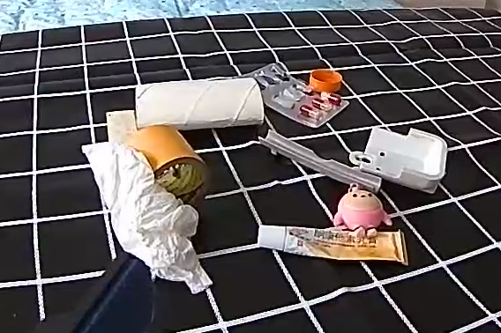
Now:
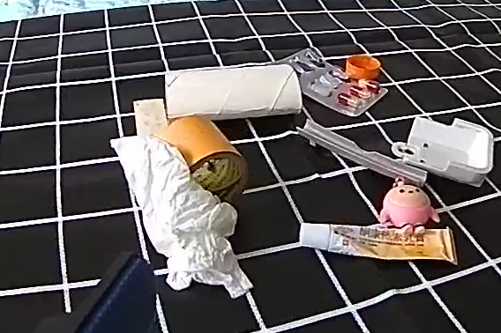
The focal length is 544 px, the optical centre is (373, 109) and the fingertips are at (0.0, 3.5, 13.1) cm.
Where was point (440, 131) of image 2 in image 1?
[396, 141]
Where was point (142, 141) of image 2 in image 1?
[111, 147]
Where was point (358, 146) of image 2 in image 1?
[317, 155]
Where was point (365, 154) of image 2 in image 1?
[323, 162]
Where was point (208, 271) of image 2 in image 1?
[170, 268]
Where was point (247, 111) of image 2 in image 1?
[212, 121]
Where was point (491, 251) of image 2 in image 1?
[442, 253]
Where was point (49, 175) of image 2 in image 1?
[26, 180]
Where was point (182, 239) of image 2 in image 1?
[146, 238]
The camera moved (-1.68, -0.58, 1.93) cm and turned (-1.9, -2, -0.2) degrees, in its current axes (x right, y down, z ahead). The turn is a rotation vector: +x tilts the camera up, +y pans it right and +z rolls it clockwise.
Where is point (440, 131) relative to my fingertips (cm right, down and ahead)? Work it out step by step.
Match in image 1: (396, 141)
Lens distortion: small
Without the rotation = (396, 141) rotated by (1.9, 2, 0.2) degrees = (415, 123)
Disparity in x = 415 - 440 = -25 px
Pixels from centre = 415 - 373 = 42 px
Depth = (focal length × move right - pixels from centre × move ahead) / disparity = (544 × (-1.68) - 42 × 1.93) / (-25) = (-913.92 - 81.06) / (-25) = -994.98 / (-25) = 39.8 cm
Right of the camera = (x - centre x) × depth / focal length = (440 - 373) × 39.8 / 544 = 4.9 cm
Down from the camera = (y - centre y) × depth / focal length = (131 - 109) × 39.8 / 544 = 1.6 cm
From the fingertips = (right, down, depth) - fingertips = (4.9, 1.6, 39.8) - (0.0, 3.5, 13.1) = (4.9, -1.9, 26.7) cm
Would closing now pinch that exact spot? no
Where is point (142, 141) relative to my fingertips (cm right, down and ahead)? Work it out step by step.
Match in image 1: (111, 147)
Lens distortion: large, but it has little effect on this depth
Without the rotation = (111, 147) rotated by (1.9, 2, 0.2) degrees = (134, 128)
Disparity in y = 128 - 141 = -13 px
Pixels from centre = 128 - 109 = 19 px
Depth = (focal length × move down - pixels from centre × move ahead) / disparity = (544 × (-0.58) - 19 × 1.93) / (-13) = (-315.52 - 36.67) / (-13) = -352.19 / (-13) = 27.1 cm
Right of the camera ≈ -12.4 cm
Down from the camera ≈ 1.7 cm
From the fingertips = (right, down, depth) - fingertips = (-12.4, 1.7, 27.1) - (0.0, 3.5, 13.1) = (-12.4, -1.8, 14.0) cm
Would closing now pinch that exact spot? no
